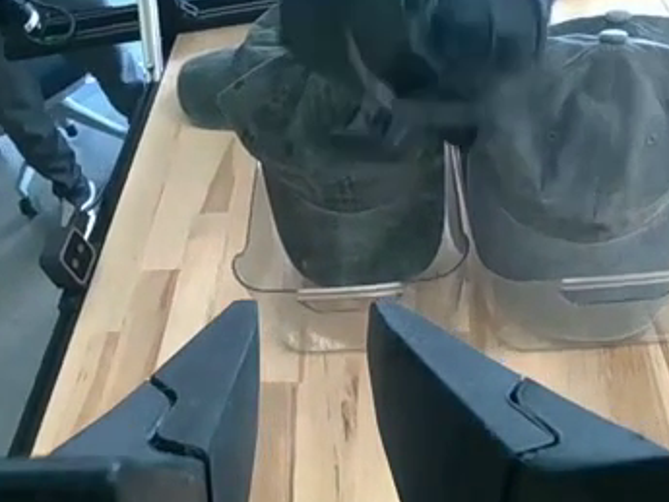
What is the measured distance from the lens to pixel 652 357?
1.577 feet

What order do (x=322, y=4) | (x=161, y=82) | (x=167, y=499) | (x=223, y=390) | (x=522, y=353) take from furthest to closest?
1. (x=161, y=82)
2. (x=522, y=353)
3. (x=322, y=4)
4. (x=223, y=390)
5. (x=167, y=499)

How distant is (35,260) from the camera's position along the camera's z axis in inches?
72.64

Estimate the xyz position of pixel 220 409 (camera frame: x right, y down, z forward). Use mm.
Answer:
(-12, 17, 65)

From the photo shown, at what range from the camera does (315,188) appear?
482mm

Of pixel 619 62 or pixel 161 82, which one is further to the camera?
pixel 161 82

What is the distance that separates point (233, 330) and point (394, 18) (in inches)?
9.67

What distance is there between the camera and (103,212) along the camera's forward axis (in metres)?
0.671

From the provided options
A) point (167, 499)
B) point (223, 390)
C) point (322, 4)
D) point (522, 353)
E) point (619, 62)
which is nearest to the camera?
point (167, 499)

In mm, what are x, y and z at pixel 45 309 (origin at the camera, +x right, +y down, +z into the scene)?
(-827, 167, 1716)

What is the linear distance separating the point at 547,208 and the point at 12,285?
176.1 cm

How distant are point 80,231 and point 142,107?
24.9 cm

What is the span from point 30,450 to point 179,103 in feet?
1.428

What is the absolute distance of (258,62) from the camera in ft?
1.555

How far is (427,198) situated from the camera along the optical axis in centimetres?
52.1

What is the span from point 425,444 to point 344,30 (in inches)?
10.06

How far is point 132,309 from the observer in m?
0.580

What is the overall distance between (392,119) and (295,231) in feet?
0.610

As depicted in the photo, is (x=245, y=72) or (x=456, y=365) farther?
(x=245, y=72)

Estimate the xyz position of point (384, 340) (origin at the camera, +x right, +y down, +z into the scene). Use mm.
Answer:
(7, 13, 97)

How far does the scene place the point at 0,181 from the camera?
213.4 cm

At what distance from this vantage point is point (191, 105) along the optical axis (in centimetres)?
74.0

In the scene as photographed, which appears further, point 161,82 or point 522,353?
point 161,82
